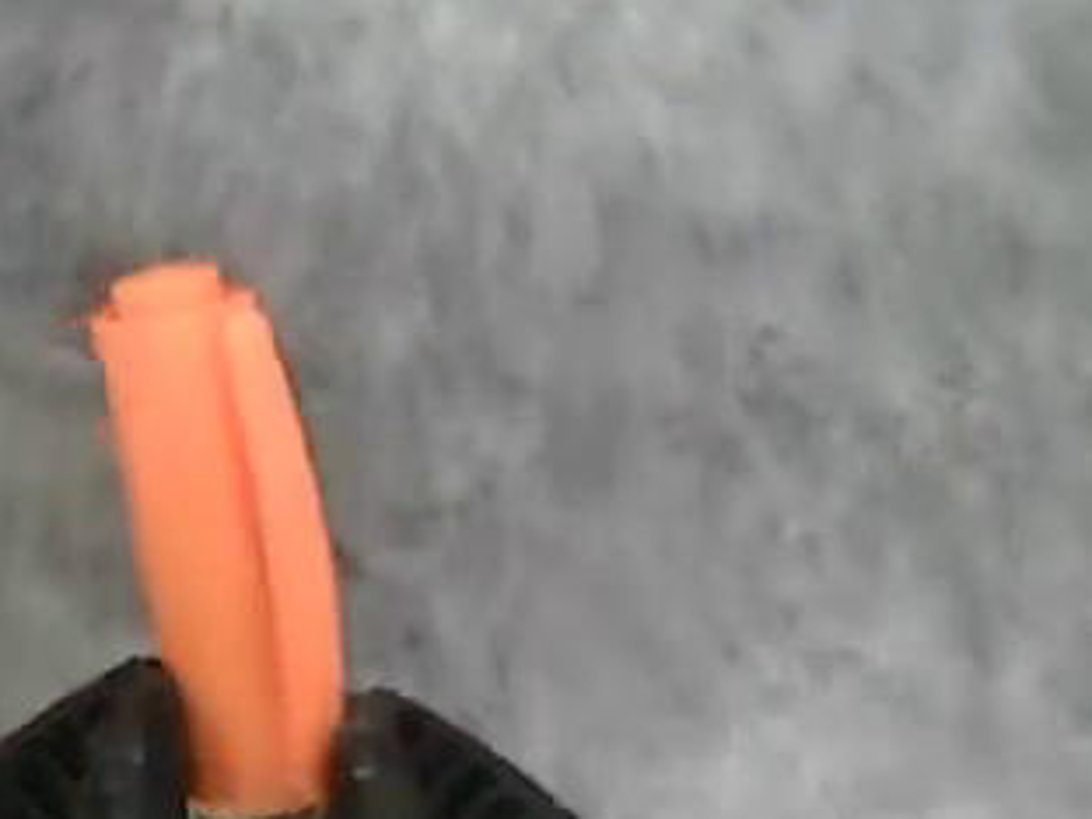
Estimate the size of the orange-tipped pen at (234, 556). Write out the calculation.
Real span: about 4.3 cm
Endpoints: (168, 264), (293, 814)
Span in pixels = sqrt((293 - 168)^2 + (814 - 264)^2) = 564 px
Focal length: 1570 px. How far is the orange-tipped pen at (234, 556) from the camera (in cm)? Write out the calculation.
Distance = focal length * real span / span in pixels = 1570 * 4.3 / 564 = 12.0 cm
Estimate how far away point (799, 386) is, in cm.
12.3
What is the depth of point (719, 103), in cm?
11.4
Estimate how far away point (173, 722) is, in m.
0.12
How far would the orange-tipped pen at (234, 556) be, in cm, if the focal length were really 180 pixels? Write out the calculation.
Distance = focal length * real span / span in pixels = 180 * 4.3 / 564 = 1.4 cm
